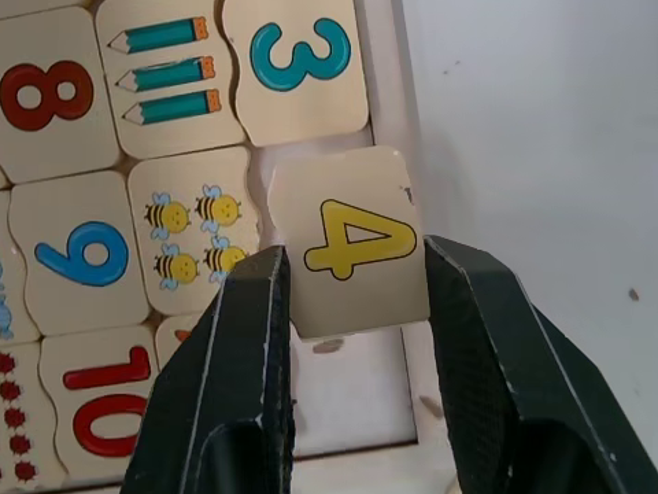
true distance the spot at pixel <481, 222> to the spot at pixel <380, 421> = 53 millimeters
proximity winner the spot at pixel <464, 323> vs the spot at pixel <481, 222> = the spot at pixel <464, 323>
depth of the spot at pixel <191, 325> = 123 millimeters
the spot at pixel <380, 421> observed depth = 131 millimeters
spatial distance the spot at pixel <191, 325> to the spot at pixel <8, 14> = 79 millimeters
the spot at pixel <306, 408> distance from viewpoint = 129 millimeters
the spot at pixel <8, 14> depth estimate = 110 millimeters
